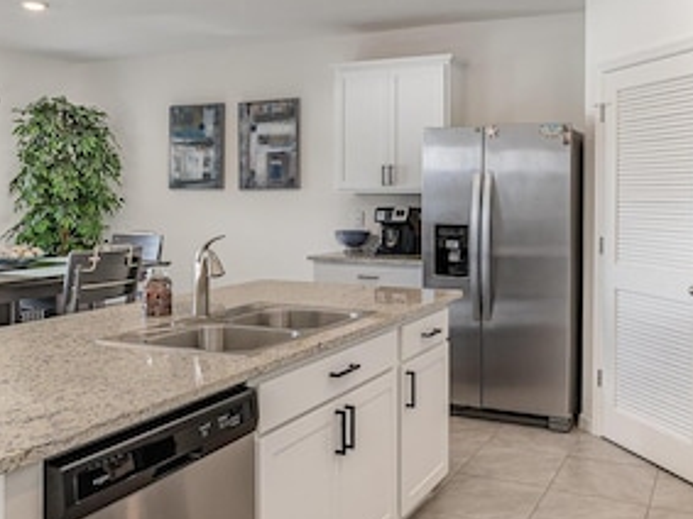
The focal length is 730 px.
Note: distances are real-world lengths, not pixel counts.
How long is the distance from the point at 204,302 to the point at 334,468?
73cm

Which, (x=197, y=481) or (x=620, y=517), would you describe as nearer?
(x=197, y=481)

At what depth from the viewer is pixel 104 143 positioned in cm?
617

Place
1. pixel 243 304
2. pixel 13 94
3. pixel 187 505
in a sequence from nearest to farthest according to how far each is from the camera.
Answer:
pixel 187 505 → pixel 243 304 → pixel 13 94

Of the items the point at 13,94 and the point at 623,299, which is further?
the point at 13,94

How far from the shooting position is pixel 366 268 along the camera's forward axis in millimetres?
4793

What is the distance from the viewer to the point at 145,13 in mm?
4795

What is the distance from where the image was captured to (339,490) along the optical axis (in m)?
2.36

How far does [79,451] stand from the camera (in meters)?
1.47

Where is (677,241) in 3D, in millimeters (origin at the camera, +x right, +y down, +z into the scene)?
(1530, -89, 3282)

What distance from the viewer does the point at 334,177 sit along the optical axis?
536 cm

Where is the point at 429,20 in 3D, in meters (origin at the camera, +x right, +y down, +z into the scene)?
(0.58, -1.66, 4.92)

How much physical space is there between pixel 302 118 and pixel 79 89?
89.6 inches

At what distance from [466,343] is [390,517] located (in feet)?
5.86

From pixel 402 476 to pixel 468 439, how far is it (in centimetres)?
133

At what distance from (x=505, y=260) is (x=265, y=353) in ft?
8.09

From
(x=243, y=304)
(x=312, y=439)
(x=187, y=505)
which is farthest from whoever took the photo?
(x=243, y=304)

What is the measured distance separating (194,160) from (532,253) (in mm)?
3209

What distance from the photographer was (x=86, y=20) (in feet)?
16.5

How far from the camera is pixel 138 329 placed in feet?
7.79

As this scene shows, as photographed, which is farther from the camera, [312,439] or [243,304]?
[243,304]

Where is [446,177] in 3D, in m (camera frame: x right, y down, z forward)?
(0.62, -0.50, 4.36)

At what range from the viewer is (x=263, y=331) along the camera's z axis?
244cm
